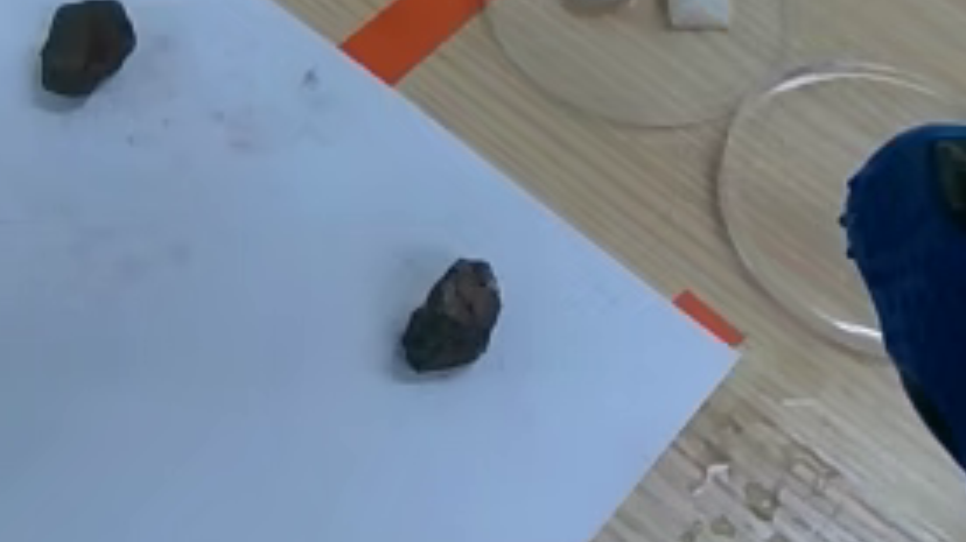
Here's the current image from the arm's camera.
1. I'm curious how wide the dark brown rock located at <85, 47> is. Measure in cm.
2.2
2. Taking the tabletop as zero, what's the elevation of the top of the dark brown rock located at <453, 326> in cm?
1.9
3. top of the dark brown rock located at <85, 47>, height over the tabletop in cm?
1.6
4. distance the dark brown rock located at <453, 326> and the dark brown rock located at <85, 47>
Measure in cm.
12.3
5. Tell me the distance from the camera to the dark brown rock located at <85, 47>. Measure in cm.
35.5
